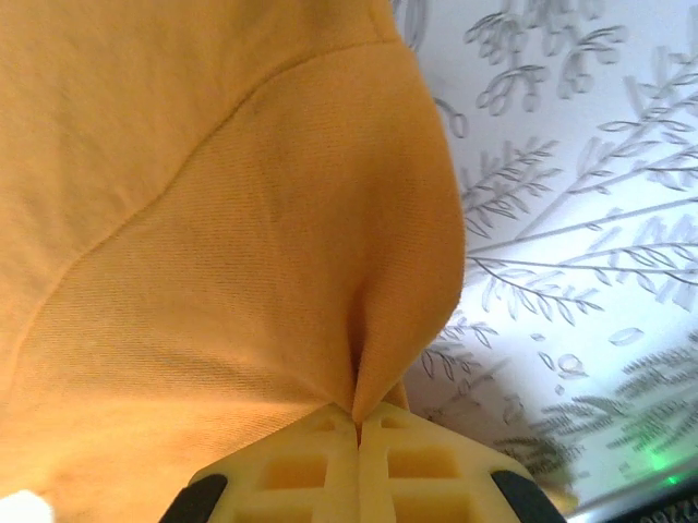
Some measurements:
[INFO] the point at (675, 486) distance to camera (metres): 0.141
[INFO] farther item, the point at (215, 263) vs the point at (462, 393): point at (462, 393)
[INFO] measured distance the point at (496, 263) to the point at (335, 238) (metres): 0.043
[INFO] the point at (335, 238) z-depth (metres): 0.104
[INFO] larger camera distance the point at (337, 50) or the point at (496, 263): point at (496, 263)
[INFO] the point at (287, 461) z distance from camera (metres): 0.072
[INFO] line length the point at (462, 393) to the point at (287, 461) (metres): 0.073
